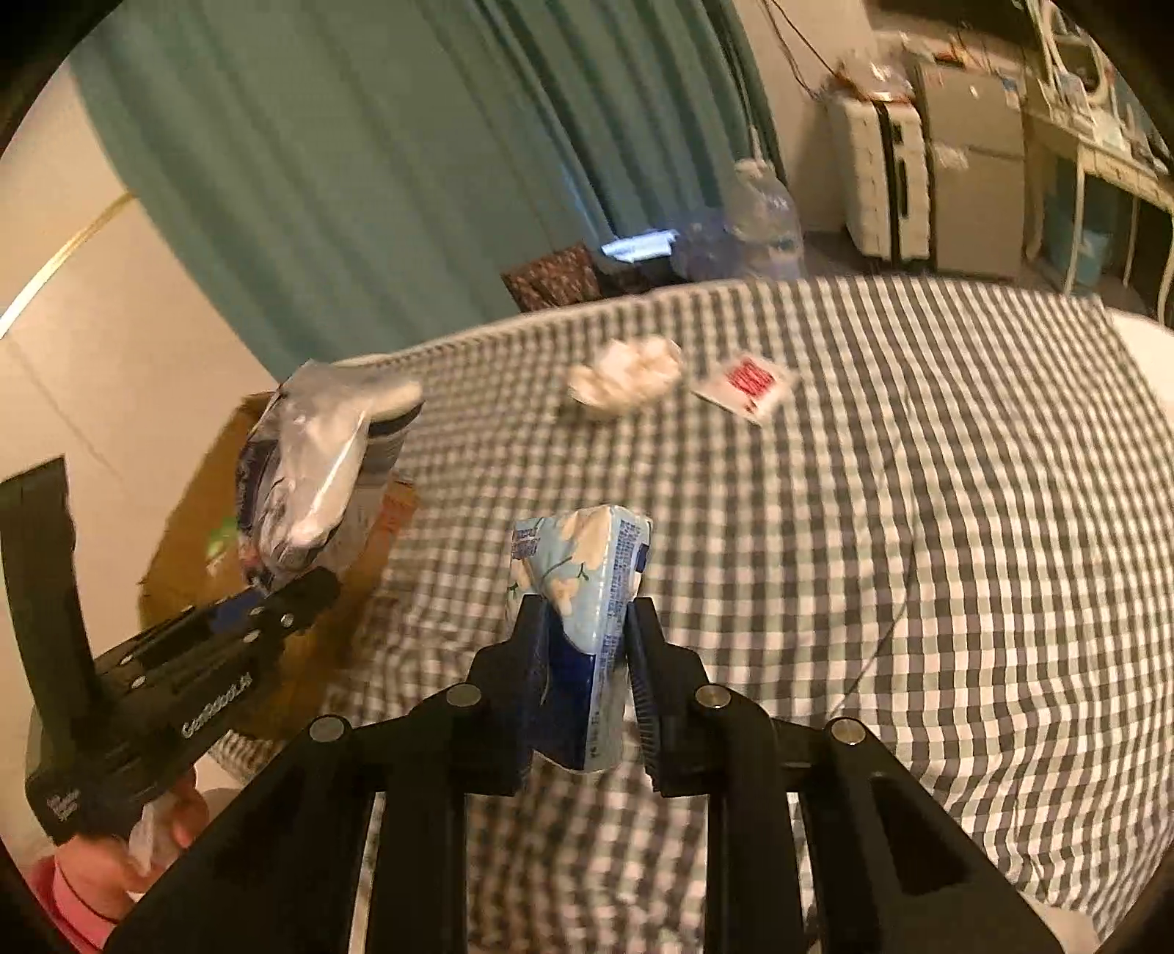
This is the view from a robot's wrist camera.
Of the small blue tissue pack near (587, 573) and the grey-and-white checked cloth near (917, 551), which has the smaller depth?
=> The small blue tissue pack
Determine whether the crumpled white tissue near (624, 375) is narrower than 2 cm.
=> No
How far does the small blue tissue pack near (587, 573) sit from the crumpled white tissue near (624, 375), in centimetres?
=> 22 cm
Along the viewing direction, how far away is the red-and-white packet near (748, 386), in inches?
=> 11 in
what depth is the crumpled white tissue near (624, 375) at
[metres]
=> 0.31 m
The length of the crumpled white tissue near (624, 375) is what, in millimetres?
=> 85 mm
